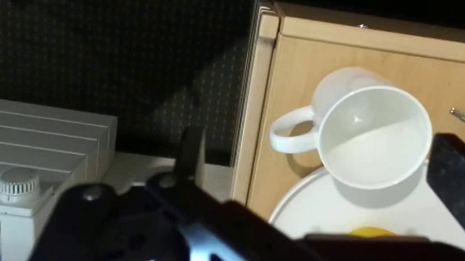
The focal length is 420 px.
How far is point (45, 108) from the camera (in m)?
1.063
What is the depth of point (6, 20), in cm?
115.2
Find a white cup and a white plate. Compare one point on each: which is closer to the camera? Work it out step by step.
White cup: pixel (369, 135), depth ~ 41.5 cm
White plate: pixel (324, 206), depth ~ 46.8 cm
Compare the depths: 41.5 < 46.8
Answer: white cup
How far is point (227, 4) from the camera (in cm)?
112.7
